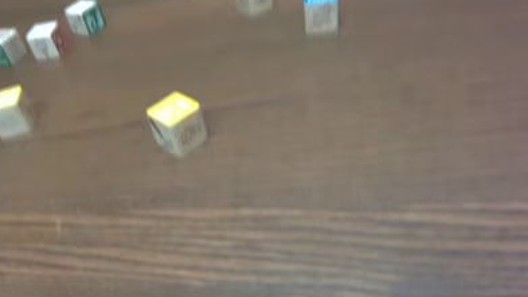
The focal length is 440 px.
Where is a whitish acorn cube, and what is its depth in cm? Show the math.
Location: (176, 124)
Edge pixels: (163, 100), (194, 147)
Span in pixels = √((194 - 163)² + (147 - 100)²) = 56 px
Real span ≈ 4.0 cm
Distance = focal length × real span / span in pixels = 440 × 4.0 / 56 = 31.4 cm
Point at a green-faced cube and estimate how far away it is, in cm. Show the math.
Location: (85, 16)
Edge pixels: (77, 2), (93, 34)
Span in pixels = √((93 - 77)² + (34 - 2)²) = 36 px
Real span ≈ 4.0 cm
Distance = focal length × real span / span in pixels = 440 × 4.0 / 36 = 48.9 cm
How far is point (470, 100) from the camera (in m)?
0.295
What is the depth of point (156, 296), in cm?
23.6
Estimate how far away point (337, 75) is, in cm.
34.9
